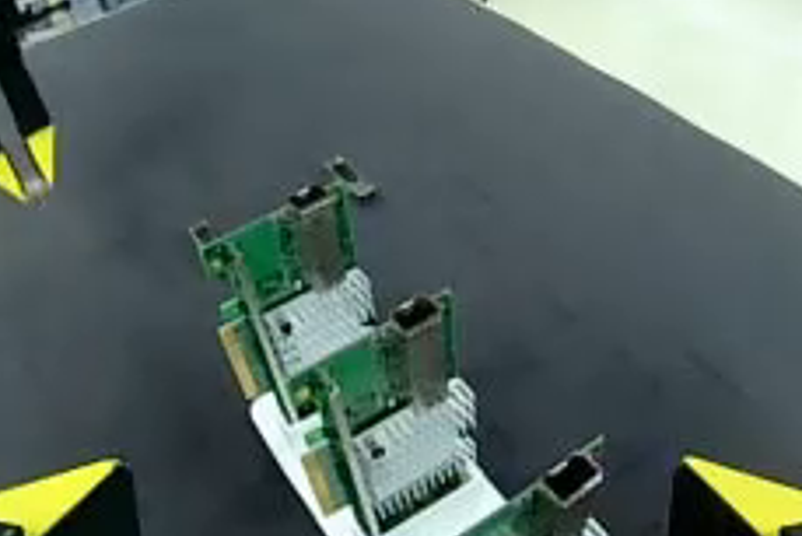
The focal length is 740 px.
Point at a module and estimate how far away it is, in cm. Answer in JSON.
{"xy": [386, 404], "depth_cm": 25.3}
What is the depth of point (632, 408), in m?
0.368
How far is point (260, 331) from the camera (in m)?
0.301
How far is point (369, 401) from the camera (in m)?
0.247
